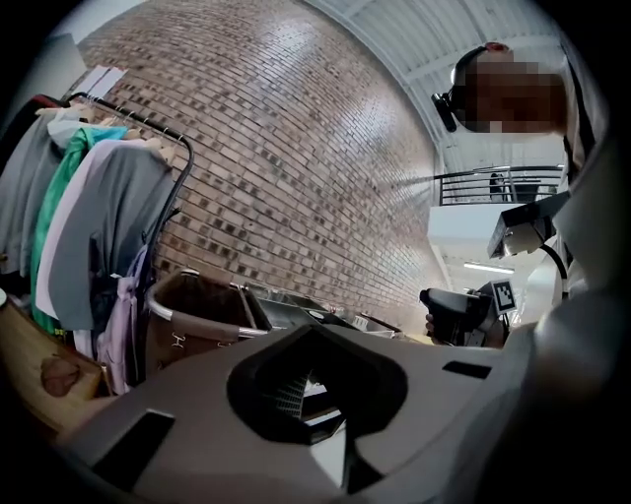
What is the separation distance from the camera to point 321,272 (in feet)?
3.552

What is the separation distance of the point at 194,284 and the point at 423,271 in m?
3.271

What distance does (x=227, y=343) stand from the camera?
287 mm

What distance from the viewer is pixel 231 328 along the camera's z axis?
298mm

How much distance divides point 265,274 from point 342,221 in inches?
27.70

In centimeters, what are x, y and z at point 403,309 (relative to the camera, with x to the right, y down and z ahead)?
(146.7, 100.0, 207.2)

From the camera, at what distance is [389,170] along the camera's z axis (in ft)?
5.063

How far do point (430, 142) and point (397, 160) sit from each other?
269.9 centimetres

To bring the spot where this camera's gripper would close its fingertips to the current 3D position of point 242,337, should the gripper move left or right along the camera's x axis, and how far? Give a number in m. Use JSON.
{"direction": "left", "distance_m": 0.179}

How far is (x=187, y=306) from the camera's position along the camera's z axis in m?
0.538

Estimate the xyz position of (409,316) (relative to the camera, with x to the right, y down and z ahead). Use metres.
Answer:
(1.770, 1.259, 2.285)

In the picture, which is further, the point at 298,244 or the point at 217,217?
the point at 298,244

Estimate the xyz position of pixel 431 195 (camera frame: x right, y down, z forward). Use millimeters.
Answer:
(2463, -1090, 2506)

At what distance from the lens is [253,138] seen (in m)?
0.742

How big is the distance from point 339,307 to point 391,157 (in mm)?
1852

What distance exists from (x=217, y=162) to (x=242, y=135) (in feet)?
0.761

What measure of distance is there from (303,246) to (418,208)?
2.201 m

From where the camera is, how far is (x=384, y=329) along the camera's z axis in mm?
804

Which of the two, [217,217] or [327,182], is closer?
[217,217]

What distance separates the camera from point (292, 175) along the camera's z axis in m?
0.898

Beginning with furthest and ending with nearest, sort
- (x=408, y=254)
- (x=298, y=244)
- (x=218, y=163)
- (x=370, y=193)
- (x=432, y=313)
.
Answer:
(x=408, y=254) > (x=370, y=193) > (x=298, y=244) > (x=218, y=163) > (x=432, y=313)

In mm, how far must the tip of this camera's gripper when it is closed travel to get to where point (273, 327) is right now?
300

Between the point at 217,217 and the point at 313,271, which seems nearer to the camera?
the point at 217,217

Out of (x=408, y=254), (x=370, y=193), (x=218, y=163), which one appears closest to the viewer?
(x=218, y=163)

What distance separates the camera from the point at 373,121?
4.471 ft

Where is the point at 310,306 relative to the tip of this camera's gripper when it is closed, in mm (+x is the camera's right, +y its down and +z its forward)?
(-23, 309, 763)

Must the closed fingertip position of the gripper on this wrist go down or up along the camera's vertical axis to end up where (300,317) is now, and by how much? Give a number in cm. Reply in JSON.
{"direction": "down", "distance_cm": 25.5}
